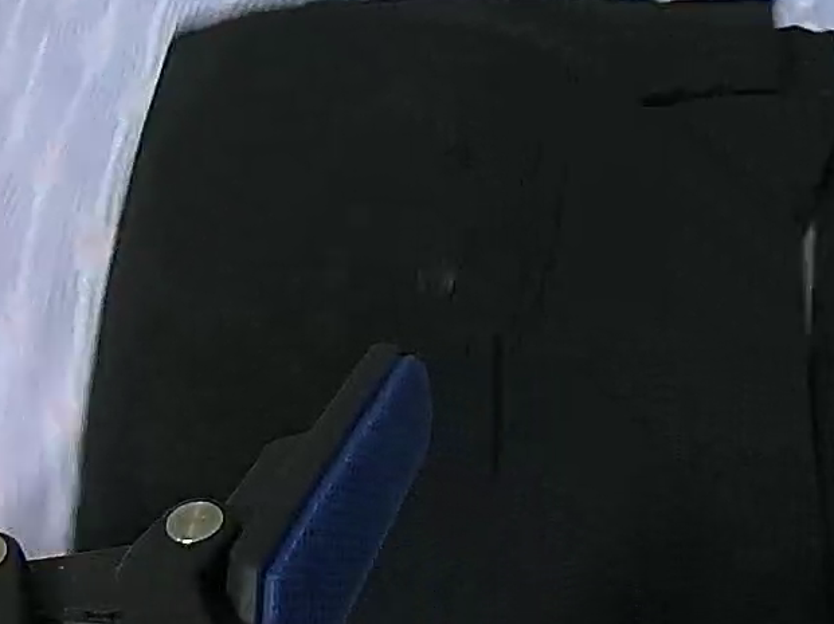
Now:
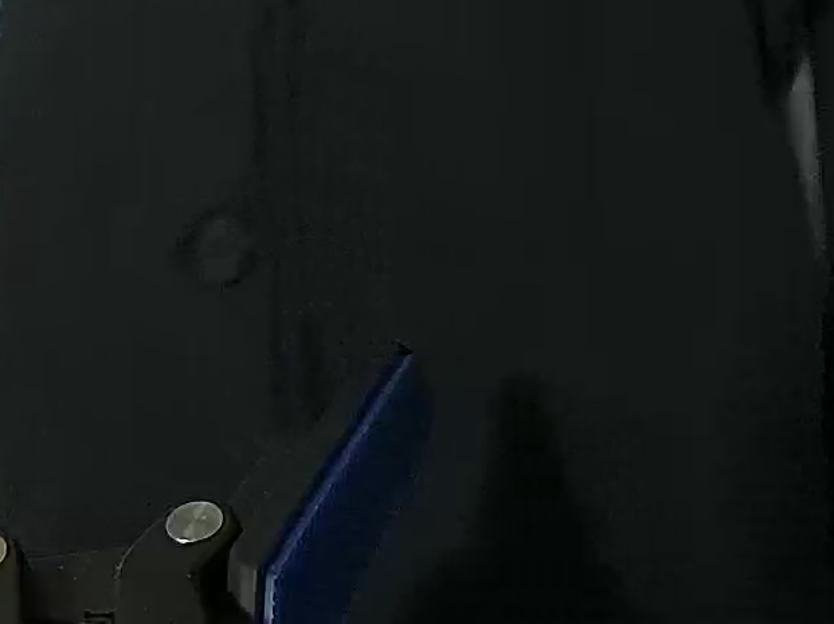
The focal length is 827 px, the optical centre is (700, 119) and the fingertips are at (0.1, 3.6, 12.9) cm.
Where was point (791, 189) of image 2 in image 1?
[797, 294]
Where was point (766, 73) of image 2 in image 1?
[793, 230]
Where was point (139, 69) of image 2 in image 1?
[346, 153]
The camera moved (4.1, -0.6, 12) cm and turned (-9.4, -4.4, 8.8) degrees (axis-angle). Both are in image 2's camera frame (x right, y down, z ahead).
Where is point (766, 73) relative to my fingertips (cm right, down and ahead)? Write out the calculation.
In image 1: (793, 230)
Lens distortion: small
Corrected for the turn = (793, 230) rotated by (9.4, 4.4, -8.8) degrees = (863, 74)
Disparity in x = 863 − 766 = 97 px
Pixels from centre = 863 − 700 = 163 px
Depth = (focal length × move right − pixels from centre × move ahead) / disparity = (827 × 4.1 − 163 × 12) / 97 = (3390.7 − 1956) / 97 = 1434.7 / 97 = 14.8 cm
Right of the camera = (x − centre x) × depth / focal length = (766 − 700) × 14.8 / 827 = 1.2 cm
Down from the camera = (y − centre y) × depth / focal length = (73 − 119) × 14.8 / 827 = -0.8 cm
From the fingertips = (right, down, depth) − fingertips = (1.2, -0.8, 14.8) − (0.1, 3.6, 12.9) = (1.1, -4.4, 1.9) cm
Would the fingertips close on that exact spot? no
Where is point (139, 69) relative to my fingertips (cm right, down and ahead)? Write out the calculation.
In image 1: (346, 153)
Lens distortion: too large to triangulate
Depth ≈ 19.0 cm
Right of the camera ≈ -15.5 cm
Down from the camera ≈ -1.4 cm
From the fingertips = (right, down, depth) − fingertips = (-15.5, -1.4, 19.0) − (0.1, 3.6, 12.9) = (-15.6, -5.0, 6.1) cm
Would the fingertips close on that exact spot? no
